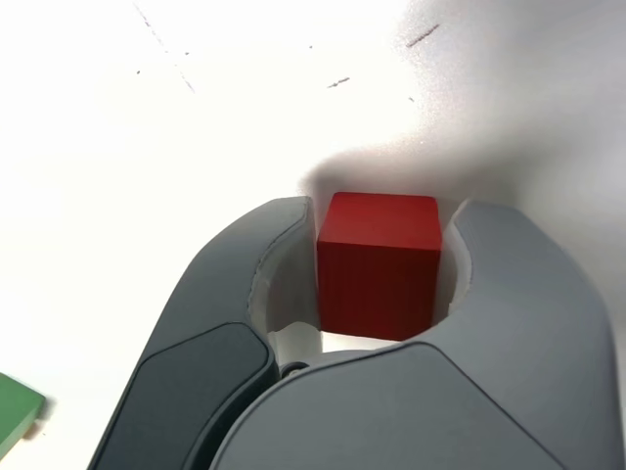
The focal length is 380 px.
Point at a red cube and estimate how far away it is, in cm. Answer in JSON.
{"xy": [380, 264], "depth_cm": 11.4}
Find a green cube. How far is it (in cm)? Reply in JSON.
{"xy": [16, 411], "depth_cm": 27.6}
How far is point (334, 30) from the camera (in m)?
0.12
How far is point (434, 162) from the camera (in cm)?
13.7
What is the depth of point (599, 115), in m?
0.12
